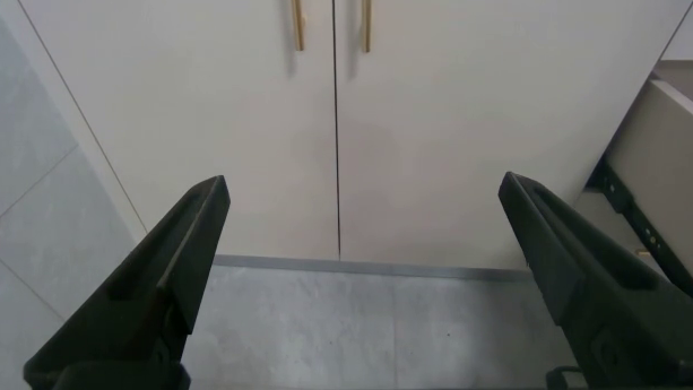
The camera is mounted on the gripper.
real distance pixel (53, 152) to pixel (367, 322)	65 centimetres
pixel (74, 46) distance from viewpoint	49 centimetres
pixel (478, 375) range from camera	70 centimetres
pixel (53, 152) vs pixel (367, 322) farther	pixel (367, 322)
